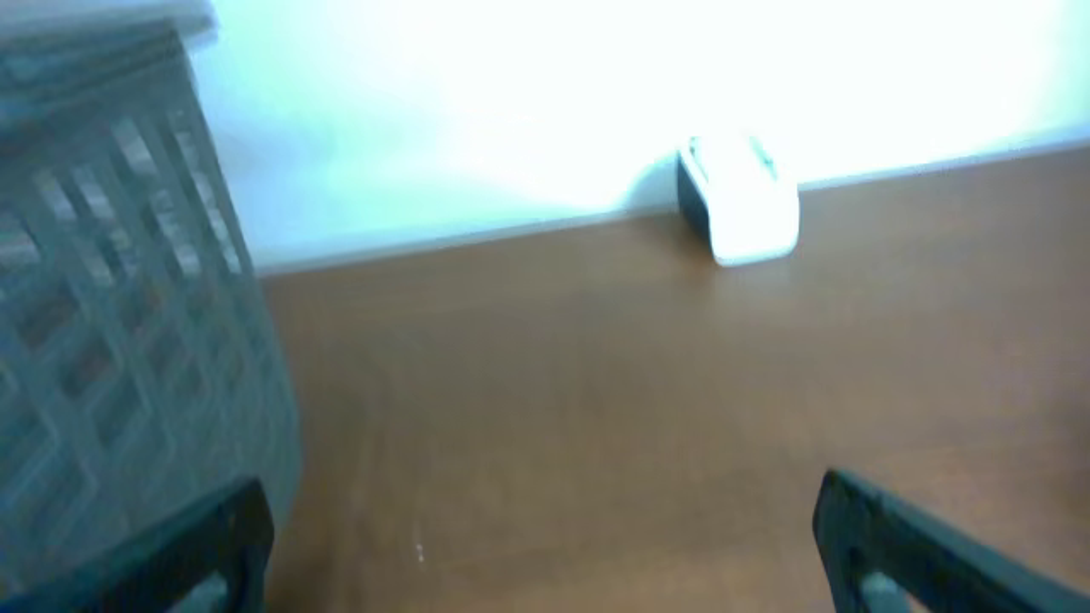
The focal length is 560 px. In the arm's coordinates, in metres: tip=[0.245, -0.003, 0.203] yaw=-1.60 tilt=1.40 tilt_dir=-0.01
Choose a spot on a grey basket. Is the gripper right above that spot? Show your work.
Grey basket: at (149, 406)
Going straight down, the gripper lands: below the picture
Error right in the picture ≈ -0.161 m
Error up in the picture ≈ 0.093 m
Picture right, in the arm's axes = (cos(yaw), sin(yaw)) = (cos(-1.60), sin(-1.60)) = (-0.029, -1.000)
Picture up, in the arm's axes = (-sin(yaw), cos(yaw)) = (1.000, -0.029)
Move = error right × picture right + error up × picture up = -0.161 × (-0.029, -1.000) + 0.093 × (1.000, -0.029) = (0.098, 0.158) m
Target = tip + move = (0.245, -0.003) + (0.098, 0.158) = (0.343, 0.155) m
Length of the move = √(0.098² + 0.158²) = 0.186 m
Lined up (within 0.02 m)? 0.186 ≥ 0.02, so no
